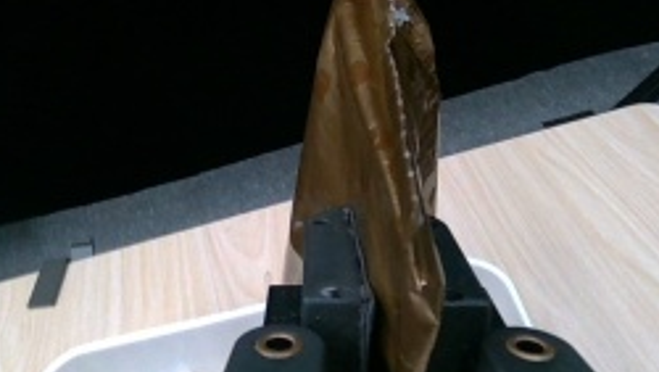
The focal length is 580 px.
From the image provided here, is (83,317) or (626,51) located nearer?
(83,317)

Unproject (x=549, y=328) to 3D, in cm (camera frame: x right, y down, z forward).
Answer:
(13.7, 8.9, 35.6)

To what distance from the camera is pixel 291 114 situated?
117.9 centimetres

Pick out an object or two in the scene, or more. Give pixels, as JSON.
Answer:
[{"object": "pouch", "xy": [375, 146]}]

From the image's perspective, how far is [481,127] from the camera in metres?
1.271

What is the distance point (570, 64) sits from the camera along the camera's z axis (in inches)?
53.72

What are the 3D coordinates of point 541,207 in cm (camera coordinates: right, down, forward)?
(15.5, 1.6, 42.3)

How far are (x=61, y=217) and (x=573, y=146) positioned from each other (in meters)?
1.118

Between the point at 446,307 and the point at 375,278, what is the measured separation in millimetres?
12

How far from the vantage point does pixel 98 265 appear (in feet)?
1.453

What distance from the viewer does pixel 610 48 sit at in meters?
1.323

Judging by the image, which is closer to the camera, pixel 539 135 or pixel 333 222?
pixel 333 222

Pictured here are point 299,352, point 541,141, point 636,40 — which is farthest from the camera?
point 636,40

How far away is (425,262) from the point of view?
7.5 centimetres

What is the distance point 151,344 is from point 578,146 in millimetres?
355

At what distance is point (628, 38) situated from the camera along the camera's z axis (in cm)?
130.9

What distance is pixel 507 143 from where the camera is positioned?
472mm

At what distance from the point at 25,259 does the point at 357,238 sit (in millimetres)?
1282
